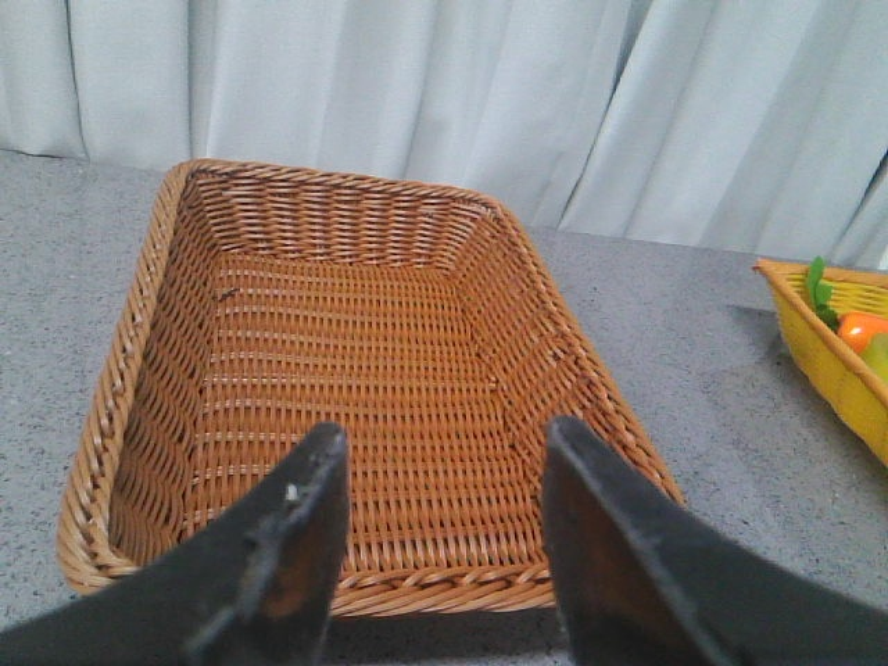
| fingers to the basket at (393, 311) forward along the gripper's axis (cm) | 33.8 |
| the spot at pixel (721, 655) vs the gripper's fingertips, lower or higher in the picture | lower |
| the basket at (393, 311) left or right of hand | left |
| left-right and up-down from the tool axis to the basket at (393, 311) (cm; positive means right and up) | [-3.0, -9.5] |
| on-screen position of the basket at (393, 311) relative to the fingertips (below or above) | above |
